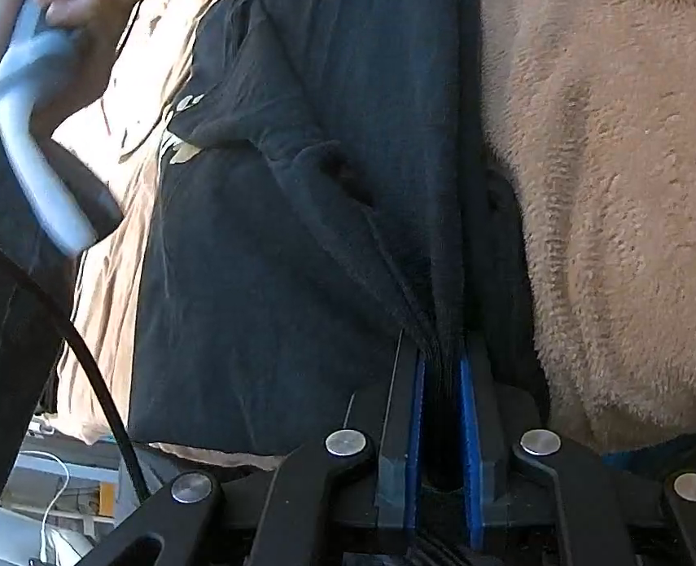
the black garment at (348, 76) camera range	6.8in.
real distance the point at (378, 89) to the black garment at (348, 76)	0.8in.
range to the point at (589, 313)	4.0in.
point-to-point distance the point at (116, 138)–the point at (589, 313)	35.2in.
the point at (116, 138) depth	32.5in.
